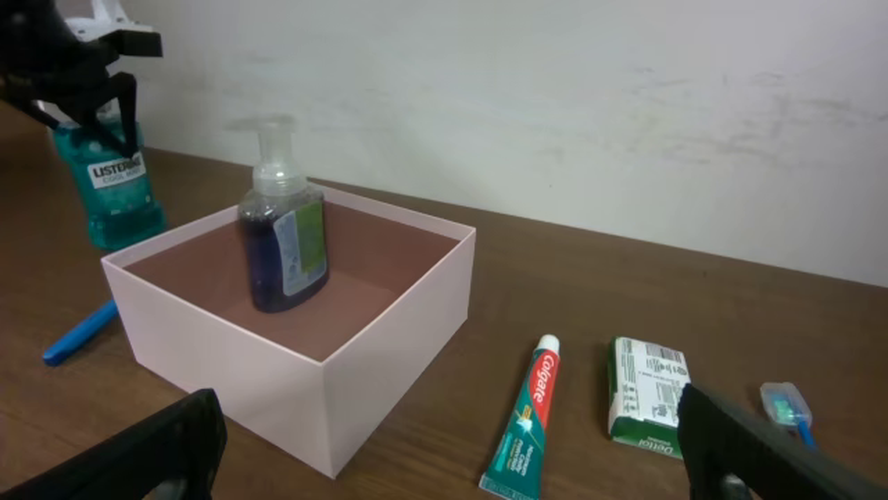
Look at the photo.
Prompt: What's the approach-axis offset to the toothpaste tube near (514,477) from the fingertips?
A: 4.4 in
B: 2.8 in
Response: A: 4.4 in

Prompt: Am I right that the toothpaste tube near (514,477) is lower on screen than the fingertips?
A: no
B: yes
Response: B: yes

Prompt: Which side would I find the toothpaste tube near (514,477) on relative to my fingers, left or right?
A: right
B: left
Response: A: right

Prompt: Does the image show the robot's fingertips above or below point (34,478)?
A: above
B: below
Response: A: above

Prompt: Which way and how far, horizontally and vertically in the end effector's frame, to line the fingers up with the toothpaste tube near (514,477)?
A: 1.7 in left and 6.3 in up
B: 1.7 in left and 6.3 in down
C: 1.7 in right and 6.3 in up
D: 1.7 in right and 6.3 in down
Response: D: 1.7 in right and 6.3 in down

